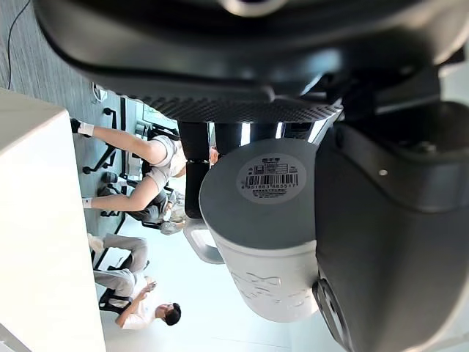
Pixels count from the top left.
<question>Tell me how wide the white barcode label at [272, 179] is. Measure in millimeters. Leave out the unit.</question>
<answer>28</answer>
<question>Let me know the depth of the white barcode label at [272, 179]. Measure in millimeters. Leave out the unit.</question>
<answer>89</answer>
